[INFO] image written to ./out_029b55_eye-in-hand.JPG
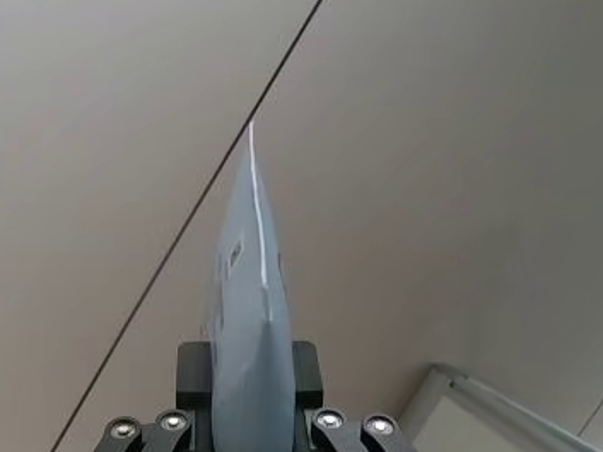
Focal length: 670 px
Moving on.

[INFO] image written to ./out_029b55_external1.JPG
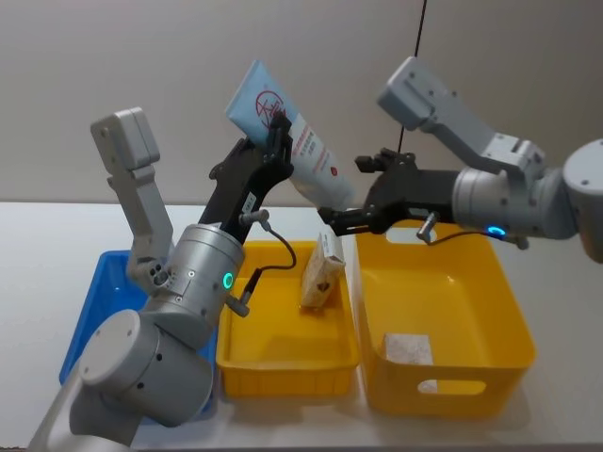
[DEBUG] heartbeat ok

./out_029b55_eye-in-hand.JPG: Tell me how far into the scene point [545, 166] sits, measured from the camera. 0.775 meters or so.
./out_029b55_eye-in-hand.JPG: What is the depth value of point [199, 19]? Point [199, 19] sits about 0.496 meters away.
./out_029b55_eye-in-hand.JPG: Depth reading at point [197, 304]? I'd estimate 0.589 meters.
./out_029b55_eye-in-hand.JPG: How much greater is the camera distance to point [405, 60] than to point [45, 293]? 0.113 meters.
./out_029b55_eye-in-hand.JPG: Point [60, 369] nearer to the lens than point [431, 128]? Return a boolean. true
